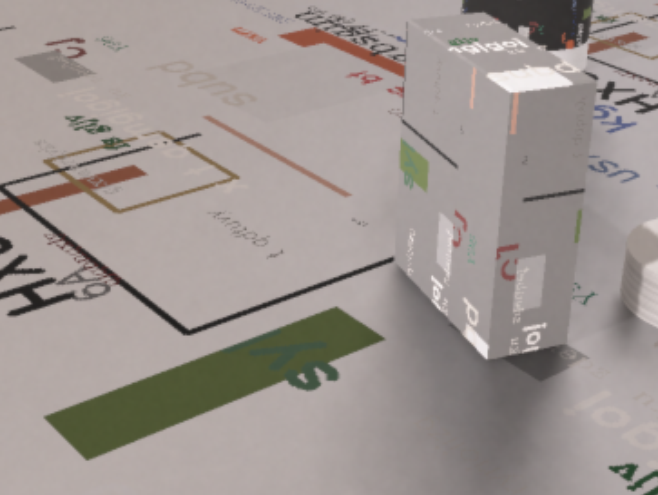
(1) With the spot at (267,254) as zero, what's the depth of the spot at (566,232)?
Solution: Around -7.1 cm, I think.
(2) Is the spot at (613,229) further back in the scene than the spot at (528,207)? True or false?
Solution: True.
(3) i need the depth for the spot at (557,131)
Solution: Somewhere near 38.7 cm.
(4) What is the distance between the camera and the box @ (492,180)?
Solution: I'd estimate 39.3 cm.
